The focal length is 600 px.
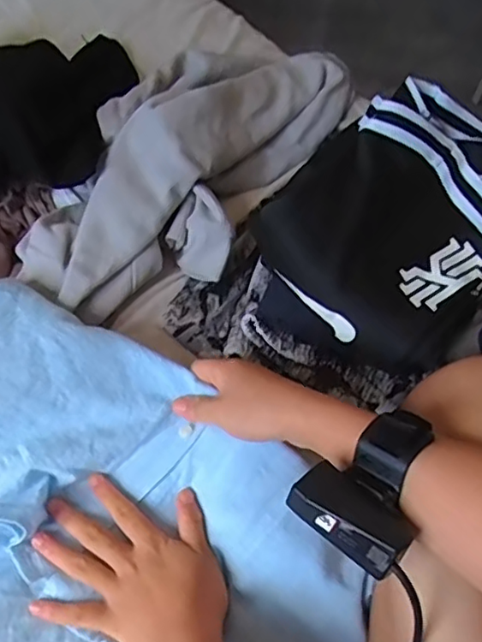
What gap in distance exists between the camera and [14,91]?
20.82 inches

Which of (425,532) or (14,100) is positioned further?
(14,100)

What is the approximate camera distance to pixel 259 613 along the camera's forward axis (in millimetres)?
403

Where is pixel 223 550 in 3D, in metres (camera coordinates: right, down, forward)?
(-0.013, 0.166, 0.423)

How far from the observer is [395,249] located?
0.468 meters

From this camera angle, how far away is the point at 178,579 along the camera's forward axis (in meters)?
0.391

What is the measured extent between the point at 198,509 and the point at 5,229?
33.6 centimetres

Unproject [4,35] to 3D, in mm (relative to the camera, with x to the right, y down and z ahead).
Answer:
(-292, -352, 766)

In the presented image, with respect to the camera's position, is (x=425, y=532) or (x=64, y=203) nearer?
(x=425, y=532)

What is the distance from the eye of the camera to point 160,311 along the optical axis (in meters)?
0.563

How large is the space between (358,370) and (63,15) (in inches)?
23.61

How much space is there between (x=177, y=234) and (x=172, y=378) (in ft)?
0.518

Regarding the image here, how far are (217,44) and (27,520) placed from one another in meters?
0.612

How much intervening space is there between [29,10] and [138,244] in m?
0.439

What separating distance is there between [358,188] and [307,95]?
251 millimetres

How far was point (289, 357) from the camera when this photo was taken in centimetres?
51.5

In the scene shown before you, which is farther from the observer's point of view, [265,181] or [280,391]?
[265,181]

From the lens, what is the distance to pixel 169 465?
0.457m

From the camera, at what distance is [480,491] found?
0.319 meters

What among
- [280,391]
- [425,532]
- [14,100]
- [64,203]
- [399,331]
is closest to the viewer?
[425,532]

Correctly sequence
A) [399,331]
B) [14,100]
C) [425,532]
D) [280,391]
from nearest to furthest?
[425,532], [280,391], [399,331], [14,100]

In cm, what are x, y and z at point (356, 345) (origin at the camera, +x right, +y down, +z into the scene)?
(9.1, 1.9, 47.0)

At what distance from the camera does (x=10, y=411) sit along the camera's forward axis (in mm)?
446
